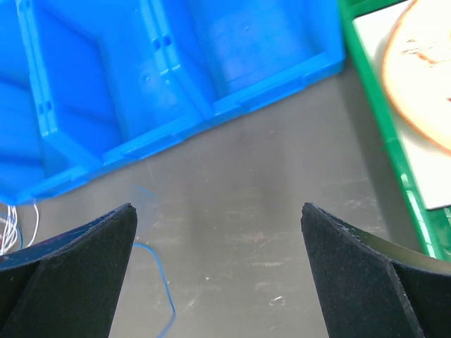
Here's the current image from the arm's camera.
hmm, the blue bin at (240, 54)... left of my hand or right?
I'm going with right.
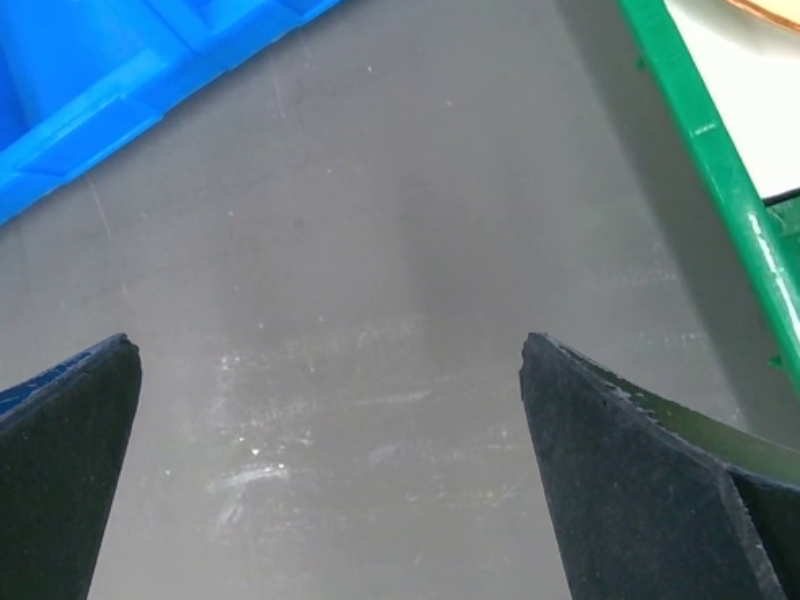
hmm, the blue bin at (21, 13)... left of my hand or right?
I'm going with left.
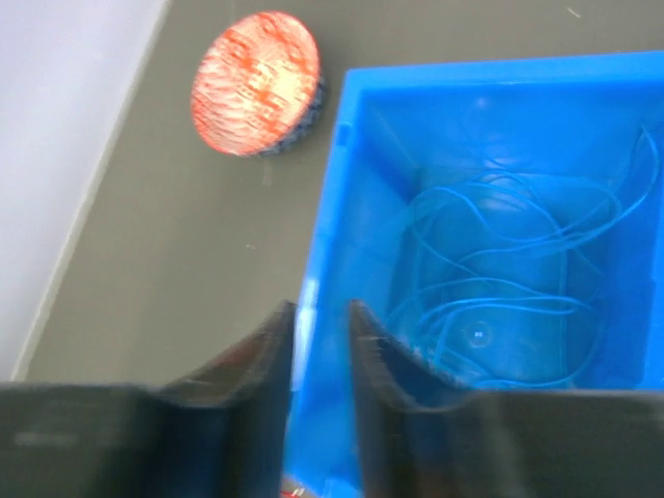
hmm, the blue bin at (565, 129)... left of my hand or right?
I'm going with right.
